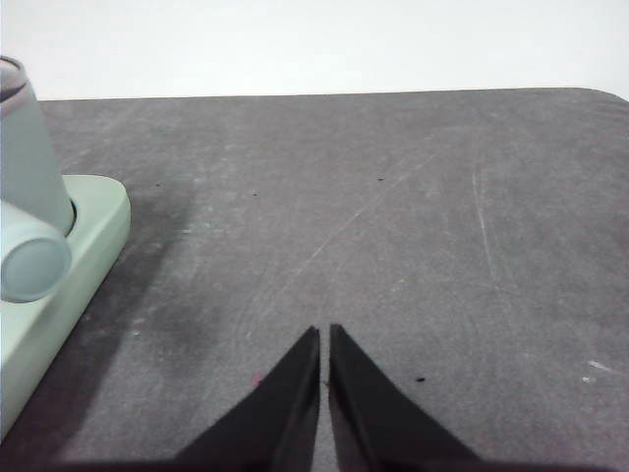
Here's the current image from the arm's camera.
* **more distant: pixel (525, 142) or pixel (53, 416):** Pixel (525, 142).
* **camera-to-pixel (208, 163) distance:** 49 cm.
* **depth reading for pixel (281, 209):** 40 cm.
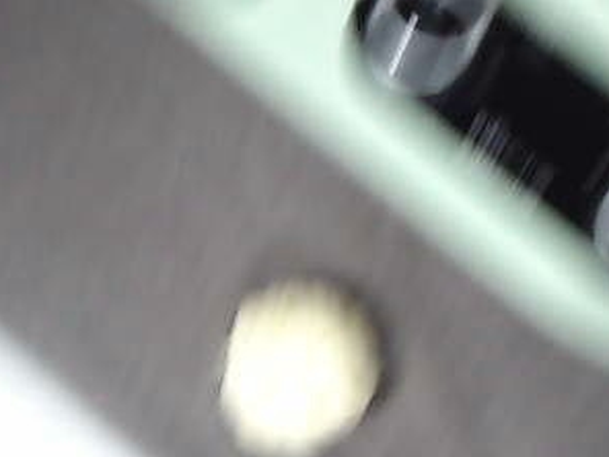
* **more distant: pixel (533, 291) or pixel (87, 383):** Pixel (87, 383).
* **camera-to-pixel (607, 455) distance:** 32 cm.
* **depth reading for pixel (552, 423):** 32 cm.
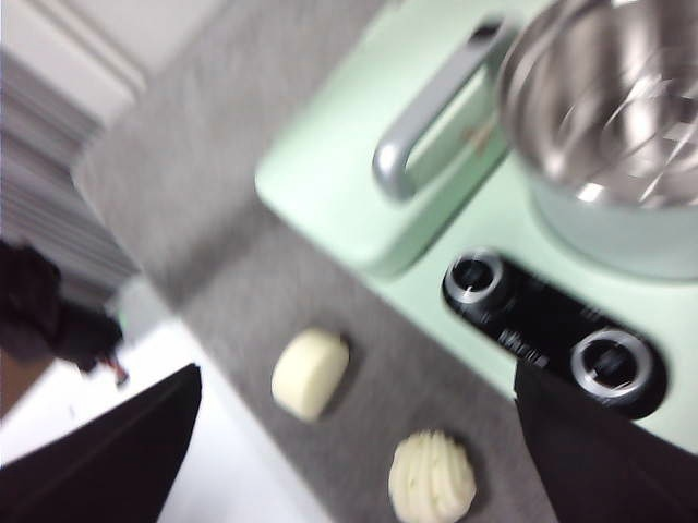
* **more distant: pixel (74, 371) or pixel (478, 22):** Pixel (74, 371).
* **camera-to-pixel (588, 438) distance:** 9 cm.
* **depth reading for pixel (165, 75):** 75 cm.
